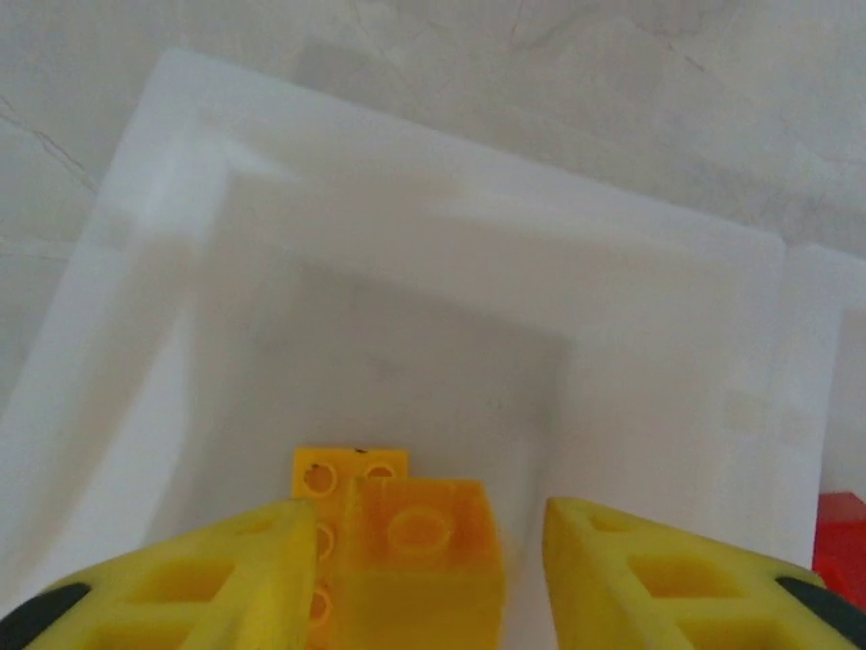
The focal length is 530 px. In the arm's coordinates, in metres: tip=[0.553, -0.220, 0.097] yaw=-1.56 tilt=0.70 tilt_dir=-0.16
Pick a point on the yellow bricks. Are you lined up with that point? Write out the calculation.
Yellow bricks: pixel (406, 542)
Spot straight below the gripper: (426, 525)
Gap right in the image ≈ -0.003 m
Gap up in the image ≈ -0.004 m
Image right, in the arm's axes = (cos(yaw), sin(yaw)) = (cos(-1.56), sin(-1.56)) = (0.011, -1.000)
Image up, in the arm's axes = (-sin(yaw), cos(yaw)) = (1.000, 0.011)
Move = gap right * image right + gap up * image up = -0.003 * (0.011, -1.000) + (-0.004) * (1.000, 0.011) = (-0.004, 0.003) m
New position = tip + move = (0.553, -0.220) + (-0.004, 0.003) = (0.549, -0.217) m
Distance to move = sqrt((-0.004)^2 + 0.003^2) = 0.005 m
Lined up (within 0.02 m)? 0.005 < 0.02, so yes
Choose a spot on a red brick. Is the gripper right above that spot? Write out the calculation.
Red brick: pixel (845, 531)
Spot straight below the gripper: (426, 525)
Gap right in the image ≈ 0.113 m
Gap up in the image ≈ -0.008 m
Image right, in the arm's axes = (cos(yaw), sin(yaw)) = (cos(-1.56), sin(-1.56)) = (0.011, -1.000)
Image up, in the arm's axes = (-sin(yaw), cos(yaw)) = (1.000, 0.011)
Move = gap right * image right + gap up * image up = 0.113 * (0.011, -1.000) + (-0.008) * (1.000, 0.011) = (-0.007, -0.113) m
New position = tip + move = (0.553, -0.220) + (-0.007, -0.113) = (0.546, -0.333) m
Distance to move = sqrt((-0.007)^2 + (-0.113)^2) = 0.113 m
Lined up (within 0.02 m)? 0.113 >= 0.02, so no
